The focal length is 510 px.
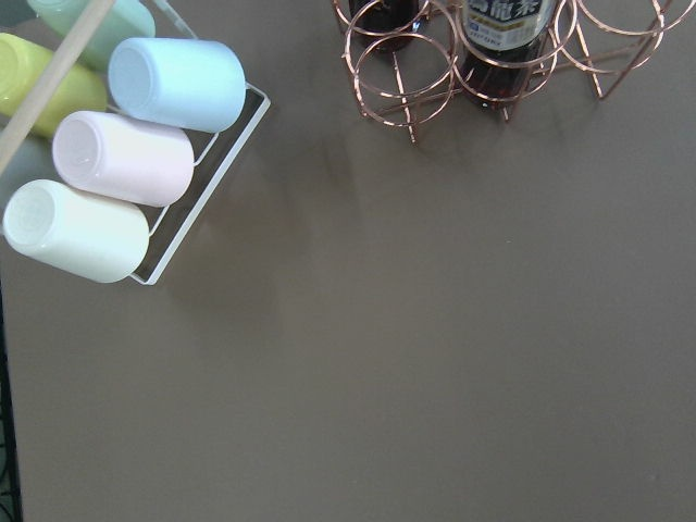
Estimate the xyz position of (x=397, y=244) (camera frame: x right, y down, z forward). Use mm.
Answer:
(47, -19, 481)

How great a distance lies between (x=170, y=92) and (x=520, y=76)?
0.28 meters

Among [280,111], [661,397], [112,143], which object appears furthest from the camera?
[280,111]

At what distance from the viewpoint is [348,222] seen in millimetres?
490

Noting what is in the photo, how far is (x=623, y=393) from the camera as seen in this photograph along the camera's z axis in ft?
1.45

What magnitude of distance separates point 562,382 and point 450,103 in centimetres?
27.8

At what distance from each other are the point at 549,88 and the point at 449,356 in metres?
0.27

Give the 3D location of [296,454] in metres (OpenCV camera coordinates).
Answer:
(-0.049, 0.178, 0.474)

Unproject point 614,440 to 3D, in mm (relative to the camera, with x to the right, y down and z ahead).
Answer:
(231, 154, 438)

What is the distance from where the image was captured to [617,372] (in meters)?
0.44

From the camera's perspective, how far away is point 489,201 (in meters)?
0.47

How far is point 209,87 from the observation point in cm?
39.9

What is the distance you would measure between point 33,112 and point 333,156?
0.25 metres

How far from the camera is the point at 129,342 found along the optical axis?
0.51 meters

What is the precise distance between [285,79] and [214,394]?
32.1 cm

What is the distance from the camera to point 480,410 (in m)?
0.46

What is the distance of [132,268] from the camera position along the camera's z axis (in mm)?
423

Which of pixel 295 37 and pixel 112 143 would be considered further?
pixel 295 37

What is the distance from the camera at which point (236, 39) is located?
0.53 metres

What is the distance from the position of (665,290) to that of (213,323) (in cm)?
41.7

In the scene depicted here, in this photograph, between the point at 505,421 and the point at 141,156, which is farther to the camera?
the point at 505,421

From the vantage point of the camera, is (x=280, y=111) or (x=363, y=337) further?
(x=280, y=111)

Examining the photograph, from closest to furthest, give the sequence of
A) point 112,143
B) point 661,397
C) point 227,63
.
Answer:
point 112,143 < point 227,63 < point 661,397
